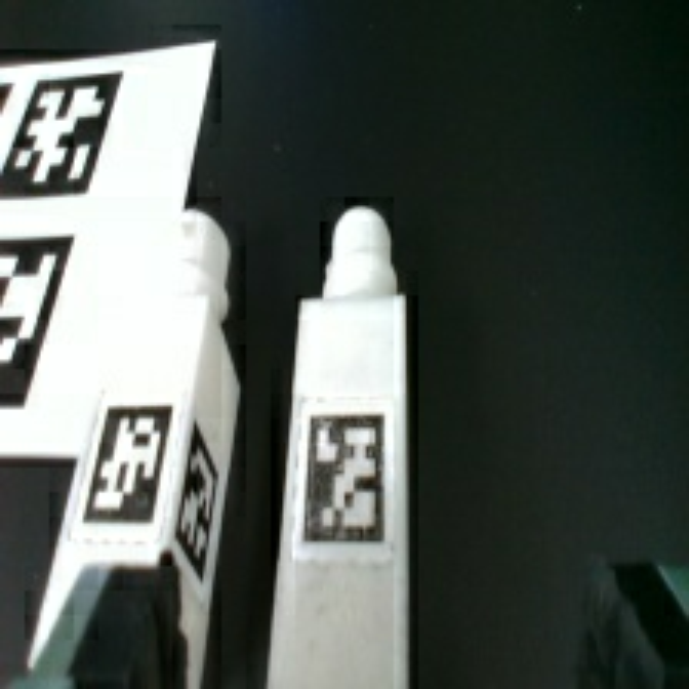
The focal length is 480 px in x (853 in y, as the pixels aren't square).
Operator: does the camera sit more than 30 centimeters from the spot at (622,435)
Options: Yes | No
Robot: No
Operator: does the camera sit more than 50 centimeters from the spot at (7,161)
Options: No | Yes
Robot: No
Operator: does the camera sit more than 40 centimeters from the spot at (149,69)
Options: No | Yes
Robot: No
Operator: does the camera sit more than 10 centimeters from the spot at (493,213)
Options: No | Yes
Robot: Yes
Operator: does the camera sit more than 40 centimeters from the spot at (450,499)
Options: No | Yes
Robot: No
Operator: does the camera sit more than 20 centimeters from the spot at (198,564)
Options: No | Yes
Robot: No
